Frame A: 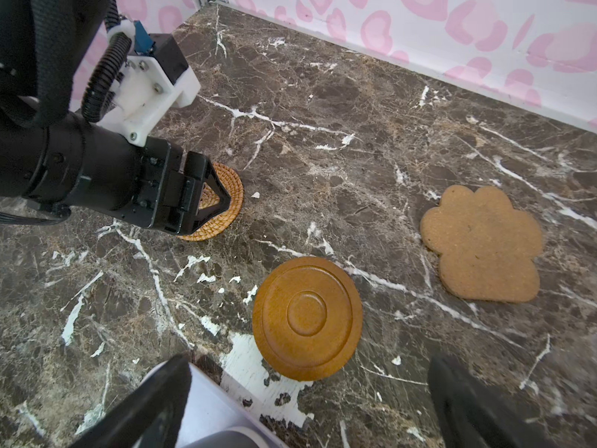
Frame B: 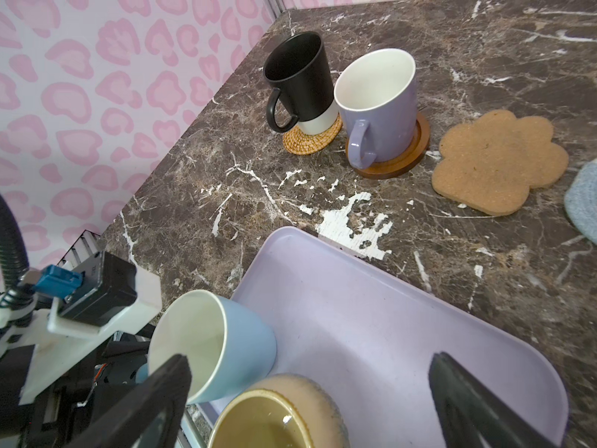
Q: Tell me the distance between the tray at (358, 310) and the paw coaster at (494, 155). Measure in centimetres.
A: 21.6 cm
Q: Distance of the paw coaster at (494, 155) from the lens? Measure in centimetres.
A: 26.6 cm
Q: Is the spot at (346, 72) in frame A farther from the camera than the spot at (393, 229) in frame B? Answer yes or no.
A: yes
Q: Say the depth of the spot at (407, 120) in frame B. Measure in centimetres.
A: 27.7 cm
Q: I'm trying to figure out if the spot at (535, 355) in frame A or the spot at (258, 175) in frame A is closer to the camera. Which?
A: the spot at (535, 355) in frame A
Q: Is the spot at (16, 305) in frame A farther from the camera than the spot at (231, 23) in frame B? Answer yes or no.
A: no
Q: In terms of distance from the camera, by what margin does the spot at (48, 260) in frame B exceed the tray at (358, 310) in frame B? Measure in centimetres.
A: 31.4 cm
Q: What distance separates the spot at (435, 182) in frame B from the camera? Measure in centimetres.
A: 28.3 cm
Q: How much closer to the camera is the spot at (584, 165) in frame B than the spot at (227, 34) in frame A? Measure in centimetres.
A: 24.3 cm
